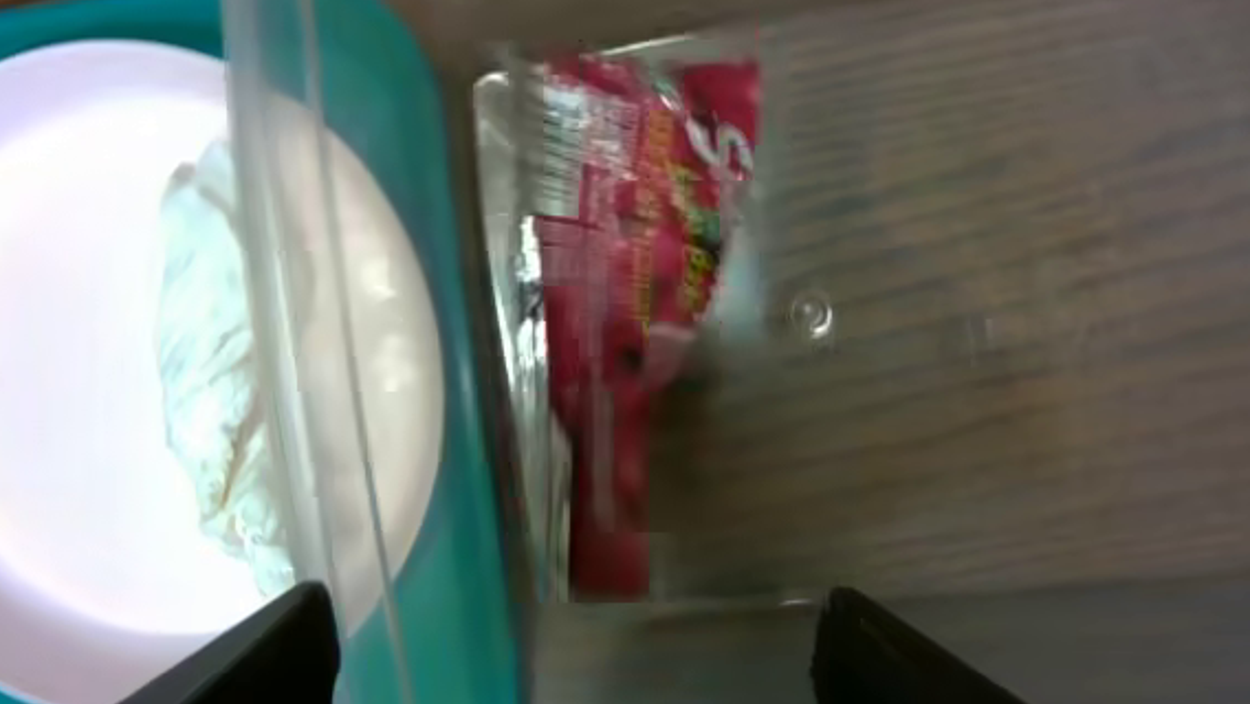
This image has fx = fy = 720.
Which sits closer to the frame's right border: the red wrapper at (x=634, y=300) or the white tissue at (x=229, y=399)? the red wrapper
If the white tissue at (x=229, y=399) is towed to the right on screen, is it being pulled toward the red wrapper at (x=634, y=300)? yes
